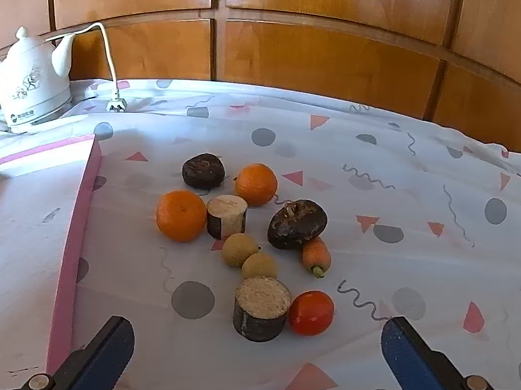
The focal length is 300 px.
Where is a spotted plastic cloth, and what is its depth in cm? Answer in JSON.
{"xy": [447, 232], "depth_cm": 27.5}
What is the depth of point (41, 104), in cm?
40.0
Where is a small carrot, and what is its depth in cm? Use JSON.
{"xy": [316, 257], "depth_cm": 22.0}
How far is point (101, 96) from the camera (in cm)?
48.5
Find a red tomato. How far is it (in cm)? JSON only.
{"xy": [311, 314], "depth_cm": 17.6}
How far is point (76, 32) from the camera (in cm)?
43.2
